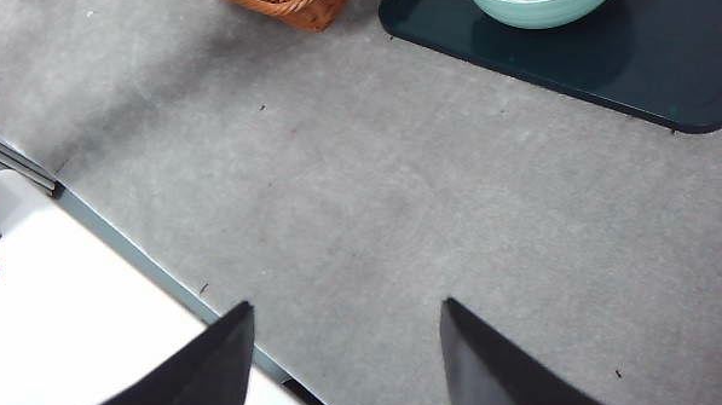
[request] What's the distance to the black tray at 642,58 from the camera position? (in mm) Digits only.
[reply] 355
[request] Need to know: does aligning with the black tray at 642,58 require a leftward move of the jaws?
[reply] no
